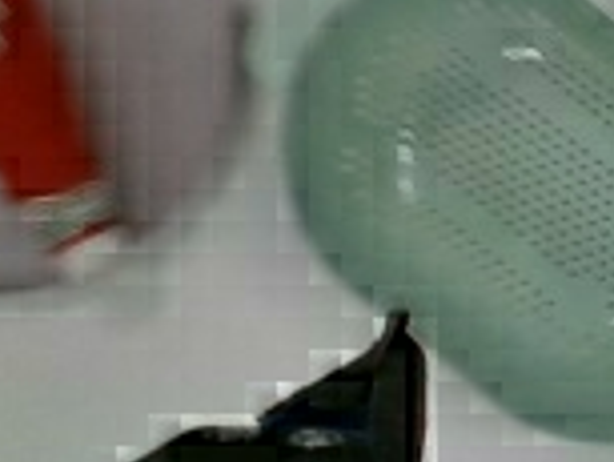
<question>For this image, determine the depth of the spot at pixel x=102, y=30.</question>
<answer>24.2 inches</answer>
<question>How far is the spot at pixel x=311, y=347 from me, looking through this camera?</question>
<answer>24.4 inches</answer>
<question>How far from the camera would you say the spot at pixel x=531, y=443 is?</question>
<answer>23.7 inches</answer>
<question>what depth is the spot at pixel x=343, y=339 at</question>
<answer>24.3 inches</answer>
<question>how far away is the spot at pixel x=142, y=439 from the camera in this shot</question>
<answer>24.8 inches</answer>
